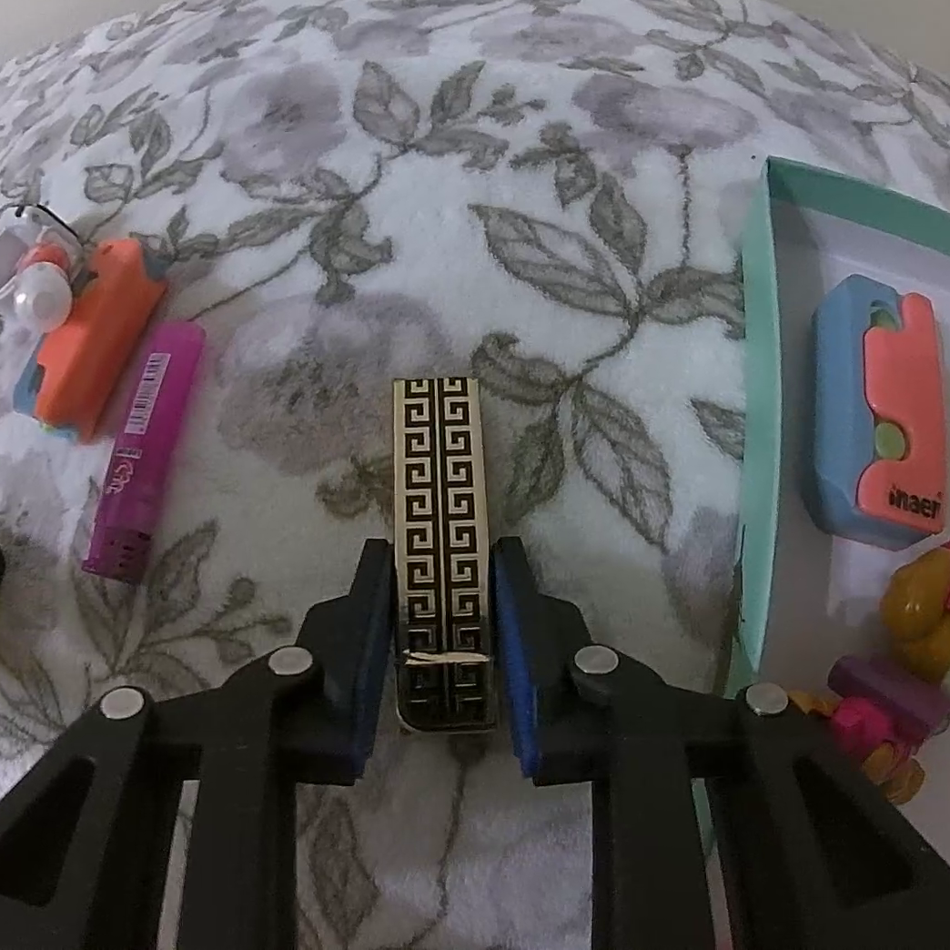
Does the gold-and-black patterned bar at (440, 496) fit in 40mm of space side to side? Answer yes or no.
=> yes
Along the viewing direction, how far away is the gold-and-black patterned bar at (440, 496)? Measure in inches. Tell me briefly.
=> The gold-and-black patterned bar at (440, 496) sits 4.7in from the camera.
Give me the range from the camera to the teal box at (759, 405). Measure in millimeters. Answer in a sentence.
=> Relative to the camera, the teal box at (759, 405) sits at a depth of 117mm.
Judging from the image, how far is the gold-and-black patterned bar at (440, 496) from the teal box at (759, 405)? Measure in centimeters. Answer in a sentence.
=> Measured in 3D, the distance from the gold-and-black patterned bar at (440, 496) to the teal box at (759, 405) is 7.8cm.
